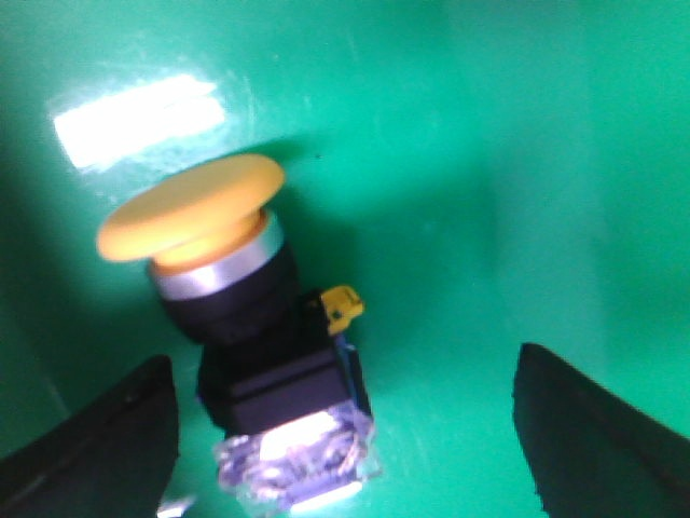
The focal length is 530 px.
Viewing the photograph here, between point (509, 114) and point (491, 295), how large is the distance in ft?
0.16

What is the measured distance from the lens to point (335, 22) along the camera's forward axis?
11.8 centimetres

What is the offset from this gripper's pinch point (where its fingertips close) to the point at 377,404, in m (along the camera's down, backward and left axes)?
(0.014, -0.038, -0.007)

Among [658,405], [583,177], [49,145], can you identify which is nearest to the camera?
[49,145]

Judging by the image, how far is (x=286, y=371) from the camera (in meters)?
0.11

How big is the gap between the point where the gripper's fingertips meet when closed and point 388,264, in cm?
3.7

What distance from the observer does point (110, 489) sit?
84 mm

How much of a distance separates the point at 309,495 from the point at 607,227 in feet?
0.34

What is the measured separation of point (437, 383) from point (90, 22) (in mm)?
125

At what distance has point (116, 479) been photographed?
86 millimetres

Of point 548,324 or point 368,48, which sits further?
point 548,324

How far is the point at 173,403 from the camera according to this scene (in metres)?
0.11

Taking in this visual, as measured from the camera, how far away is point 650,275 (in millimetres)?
152

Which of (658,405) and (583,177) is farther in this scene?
(658,405)

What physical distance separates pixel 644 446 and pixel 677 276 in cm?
9.6

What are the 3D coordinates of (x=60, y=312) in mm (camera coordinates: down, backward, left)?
(16, -128, 67)

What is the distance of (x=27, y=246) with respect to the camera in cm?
12.0

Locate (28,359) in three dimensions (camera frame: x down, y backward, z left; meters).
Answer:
(0.027, -0.127, 0.074)

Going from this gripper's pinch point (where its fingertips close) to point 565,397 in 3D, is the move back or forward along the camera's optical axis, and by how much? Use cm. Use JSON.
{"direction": "back", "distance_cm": 2.4}

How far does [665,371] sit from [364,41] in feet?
0.43

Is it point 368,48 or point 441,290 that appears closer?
point 368,48

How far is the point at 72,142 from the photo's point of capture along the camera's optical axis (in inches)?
4.62

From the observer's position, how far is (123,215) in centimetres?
10.5

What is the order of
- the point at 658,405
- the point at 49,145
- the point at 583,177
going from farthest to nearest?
1. the point at 658,405
2. the point at 583,177
3. the point at 49,145

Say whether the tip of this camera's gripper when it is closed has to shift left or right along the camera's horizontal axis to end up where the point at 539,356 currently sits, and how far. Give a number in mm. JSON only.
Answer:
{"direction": "right", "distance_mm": 37}

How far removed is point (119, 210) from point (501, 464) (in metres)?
0.14

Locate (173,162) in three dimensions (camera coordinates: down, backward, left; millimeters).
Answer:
(-19, -122, 38)
